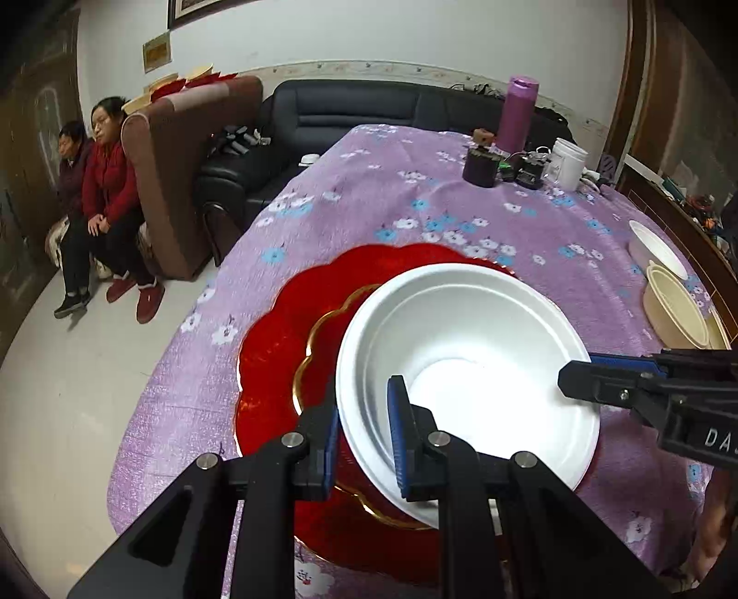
Operator: Need to know how much deeper the purple flask seen at <517, 115> is than the large white foam bowl seen at <466, 369>. (Unit: inches) Use a full sentence.
Robot: The depth of the purple flask seen at <517, 115> exceeds that of the large white foam bowl seen at <466, 369> by 10.1 inches.
Operator: Need to know how much deeper the white jar seen at <568, 161> is than the point at <476, 239>. (Unit: inches) Use a full sentence.
Robot: The depth of the white jar seen at <568, 161> exceeds that of the point at <476, 239> by 5.5 inches.
Operator: Need to know how much deeper the point at <199, 214> is than the red scalloped plates seen at <277, 350>. (Unit: inches) Use a full sentence.
Robot: The depth of the point at <199, 214> exceeds that of the red scalloped plates seen at <277, 350> by 39.5 inches.
Operator: Need to know how much deeper the point at <340, 155> is than the point at <458, 475>. (Unit: inches) Use a full sentence.
Robot: The depth of the point at <340, 155> exceeds that of the point at <458, 475> by 14.8 inches.
Operator: Need to know how much deeper the point at <177, 237> is than the dark cup seen at <480, 166>. (Unit: inches) Use a full sentence.
Robot: The depth of the point at <177, 237> exceeds that of the dark cup seen at <480, 166> by 26.7 inches.
Operator: At what distance from the camera does the point at <274, 316> appear in inches? Use a full sentence.
Robot: The scene depth at the point at <274, 316> is 6.0 inches.
Operator: What's the distance to the point at <521, 322> from the camera position in inches? Use a full sentence.
Robot: The distance from the camera to the point at <521, 322> comes out to 5.8 inches.
Operator: Judging from the image, how far is the purple flask seen at <517, 115> from the dark cup seen at <480, 166> in inches? Use a full sentence.
Robot: Between the purple flask seen at <517, 115> and the dark cup seen at <480, 166>, the distance is 7.9 inches.
